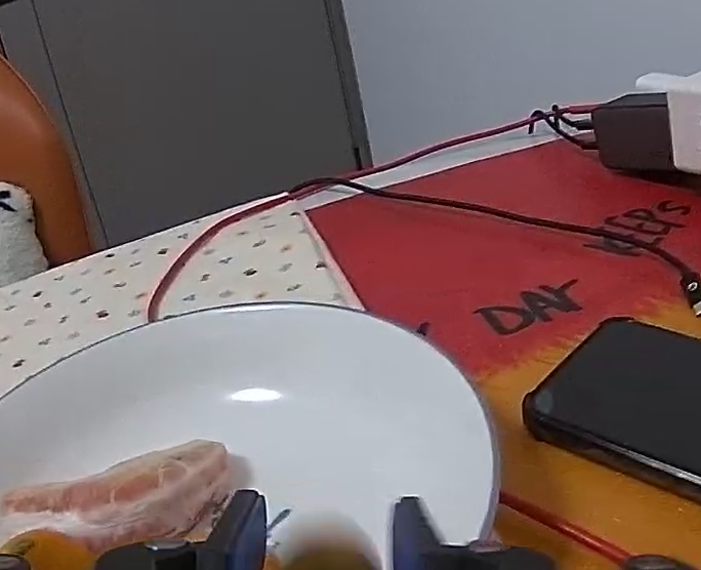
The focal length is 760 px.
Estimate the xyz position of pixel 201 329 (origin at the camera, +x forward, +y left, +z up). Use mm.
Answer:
(314, 62, -18)

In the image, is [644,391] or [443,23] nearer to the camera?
[644,391]

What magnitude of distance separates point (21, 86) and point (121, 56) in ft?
3.123

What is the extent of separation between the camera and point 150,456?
269 mm

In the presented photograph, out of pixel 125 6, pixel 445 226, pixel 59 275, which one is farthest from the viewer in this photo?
pixel 125 6

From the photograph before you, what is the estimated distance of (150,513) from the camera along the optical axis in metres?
0.240

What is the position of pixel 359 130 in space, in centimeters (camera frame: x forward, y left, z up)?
(199.6, -2.4, 40.8)

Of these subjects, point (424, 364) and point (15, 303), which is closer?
point (424, 364)

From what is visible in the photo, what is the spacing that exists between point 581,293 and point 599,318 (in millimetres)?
22

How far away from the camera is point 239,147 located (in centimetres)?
190.5

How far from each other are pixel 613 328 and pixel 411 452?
0.115 m

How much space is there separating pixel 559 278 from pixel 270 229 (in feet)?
0.621

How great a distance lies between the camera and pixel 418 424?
0.251 m

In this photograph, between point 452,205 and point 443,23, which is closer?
point 452,205

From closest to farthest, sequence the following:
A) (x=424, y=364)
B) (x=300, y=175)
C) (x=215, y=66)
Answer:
(x=424, y=364) → (x=215, y=66) → (x=300, y=175)

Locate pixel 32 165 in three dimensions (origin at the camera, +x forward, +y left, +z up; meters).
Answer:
(0.808, 0.359, 0.139)

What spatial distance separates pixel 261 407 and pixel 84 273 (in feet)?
0.802

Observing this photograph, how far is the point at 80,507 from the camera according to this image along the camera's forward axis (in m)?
0.240

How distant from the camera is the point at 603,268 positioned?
374 mm

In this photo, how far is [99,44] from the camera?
5.514 feet

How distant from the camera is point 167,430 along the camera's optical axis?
29.7cm

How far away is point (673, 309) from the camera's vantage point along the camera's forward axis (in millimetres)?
330

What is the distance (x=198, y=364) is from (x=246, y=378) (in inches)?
0.88
